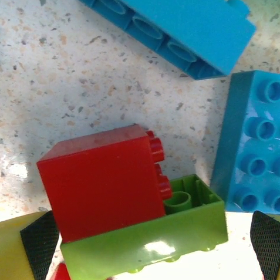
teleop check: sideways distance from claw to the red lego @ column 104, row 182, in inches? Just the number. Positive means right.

-0.7

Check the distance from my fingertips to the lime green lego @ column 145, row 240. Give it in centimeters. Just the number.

0.9

